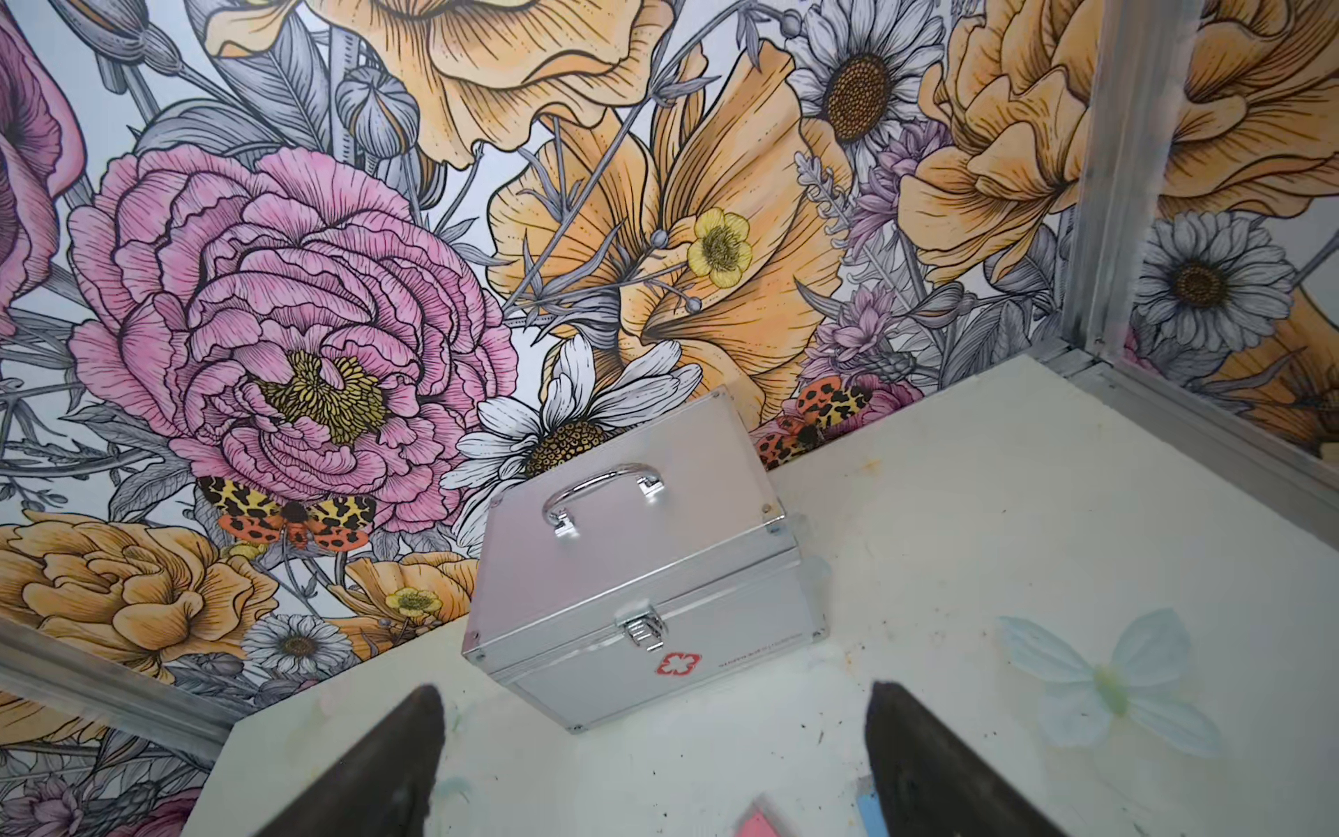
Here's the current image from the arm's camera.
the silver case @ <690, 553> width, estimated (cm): 24.4
